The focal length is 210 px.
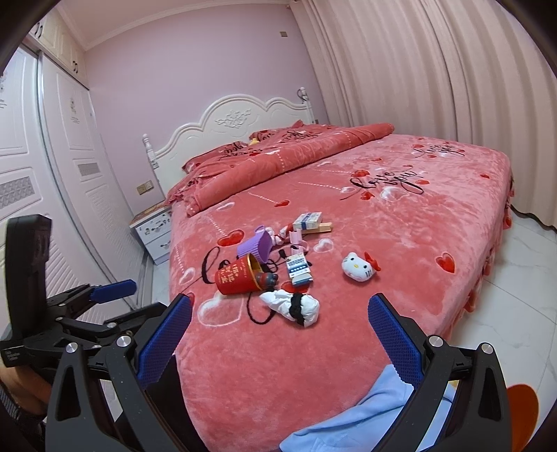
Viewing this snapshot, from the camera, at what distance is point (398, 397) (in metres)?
0.17

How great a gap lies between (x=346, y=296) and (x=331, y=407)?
178 mm

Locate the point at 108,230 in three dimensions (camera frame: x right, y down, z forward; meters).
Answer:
(-1.212, -0.040, 1.197)

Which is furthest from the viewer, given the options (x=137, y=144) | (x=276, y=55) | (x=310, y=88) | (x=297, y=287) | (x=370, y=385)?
(x=310, y=88)

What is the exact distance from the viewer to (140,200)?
6.071ft

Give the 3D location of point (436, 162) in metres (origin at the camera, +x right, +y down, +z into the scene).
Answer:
(0.716, -0.330, 0.731)

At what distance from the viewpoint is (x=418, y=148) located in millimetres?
953

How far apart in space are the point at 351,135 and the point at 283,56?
1635 mm

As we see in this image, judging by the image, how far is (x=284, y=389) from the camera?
0.23 metres

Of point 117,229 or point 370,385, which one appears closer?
point 370,385

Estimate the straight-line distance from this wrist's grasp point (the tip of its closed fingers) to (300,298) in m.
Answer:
0.18

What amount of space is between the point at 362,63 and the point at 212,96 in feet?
5.08

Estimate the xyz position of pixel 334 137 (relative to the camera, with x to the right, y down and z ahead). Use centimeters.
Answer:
(35.9, -62.6, 123.6)

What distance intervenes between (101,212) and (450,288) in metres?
1.82

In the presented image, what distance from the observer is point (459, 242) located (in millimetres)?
339

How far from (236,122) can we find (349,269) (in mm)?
2142

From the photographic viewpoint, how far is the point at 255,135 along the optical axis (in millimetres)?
2086

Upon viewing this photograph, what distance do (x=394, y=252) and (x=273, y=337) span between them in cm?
27.4

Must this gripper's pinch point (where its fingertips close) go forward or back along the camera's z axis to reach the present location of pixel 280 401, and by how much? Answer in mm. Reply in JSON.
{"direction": "forward", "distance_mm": 87}

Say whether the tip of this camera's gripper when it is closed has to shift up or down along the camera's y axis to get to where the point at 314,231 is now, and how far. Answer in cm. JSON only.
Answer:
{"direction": "up", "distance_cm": 4.8}

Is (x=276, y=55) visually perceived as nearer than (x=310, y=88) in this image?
Yes

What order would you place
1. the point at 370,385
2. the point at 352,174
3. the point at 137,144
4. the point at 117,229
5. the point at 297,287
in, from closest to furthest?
the point at 370,385 < the point at 297,287 < the point at 352,174 < the point at 117,229 < the point at 137,144

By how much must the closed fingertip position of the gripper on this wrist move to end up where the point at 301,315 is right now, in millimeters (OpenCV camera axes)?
(33, 76, 160)

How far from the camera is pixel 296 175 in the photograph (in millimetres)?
1051

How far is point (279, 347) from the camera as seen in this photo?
279 millimetres

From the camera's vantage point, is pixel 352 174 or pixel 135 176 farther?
pixel 135 176

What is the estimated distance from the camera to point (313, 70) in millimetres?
2091
